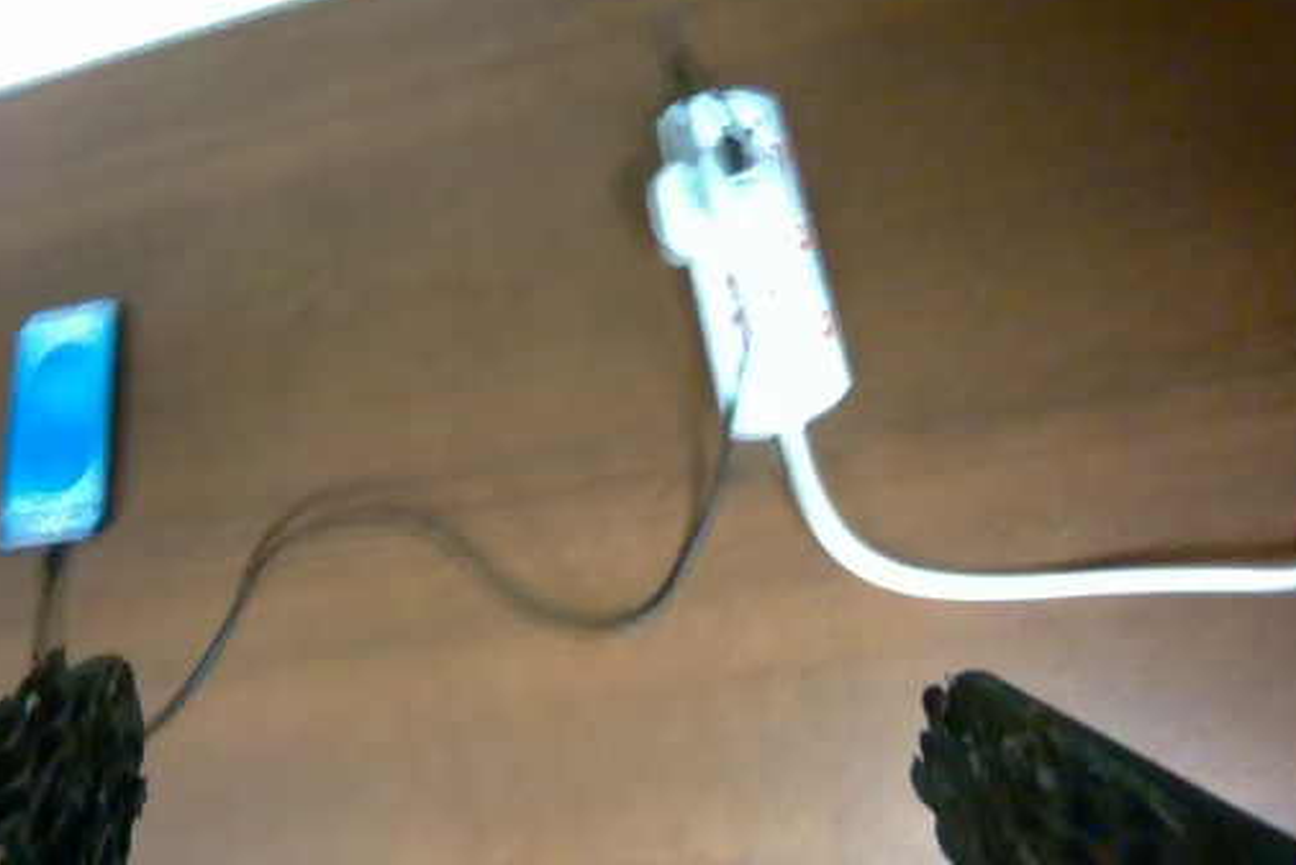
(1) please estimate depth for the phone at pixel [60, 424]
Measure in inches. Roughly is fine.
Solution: 22in.
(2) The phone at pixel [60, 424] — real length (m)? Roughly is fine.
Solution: 0.16m.
